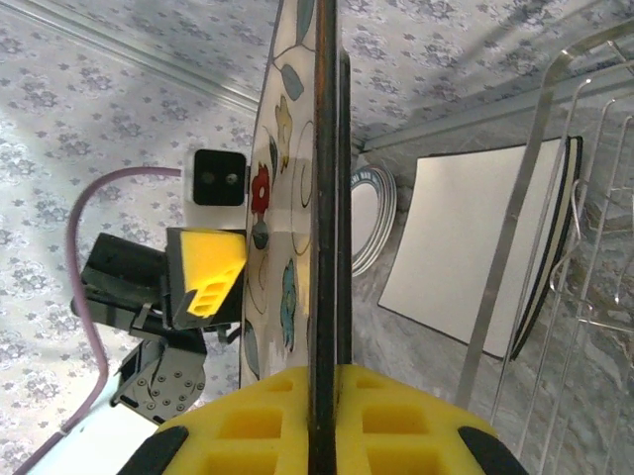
(1) What is the distance between the camera and the spot at pixel (127, 33) (millimetres)? Digits only.
Solution: 621
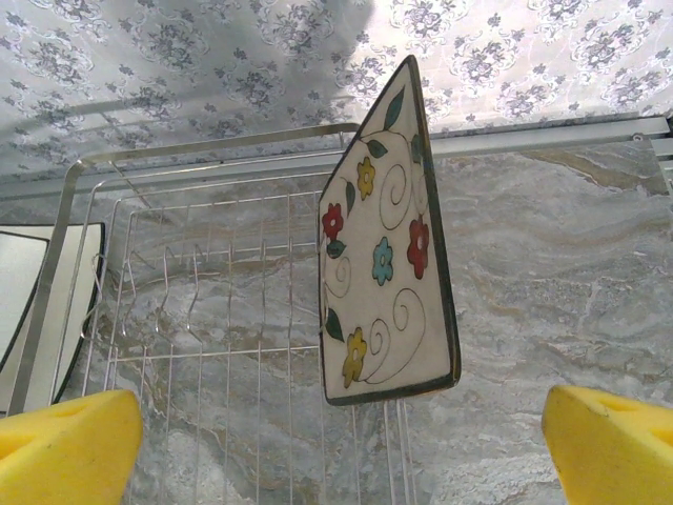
(2) What is the distance between the camera and the spot at pixel (28, 303) (millimetres)? Digits only.
Solution: 481
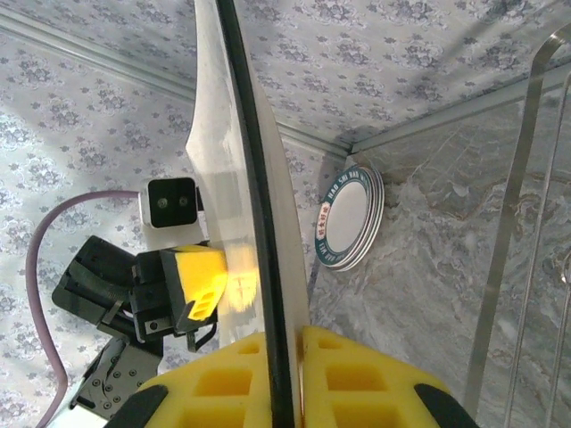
(3) What is the distance between the camera and the spot at pixel (476, 96) (millimetres)? Digits only.
Solution: 470
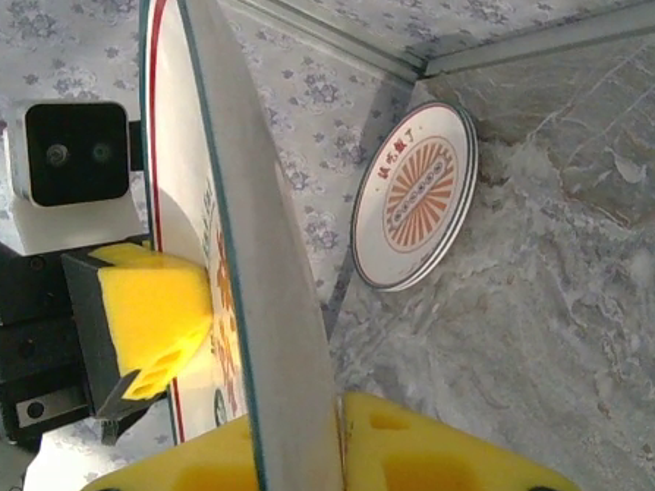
(4) What is the distance between the camera and the spot at pixel (626, 302) (millimetres)? Digits only.
Solution: 362
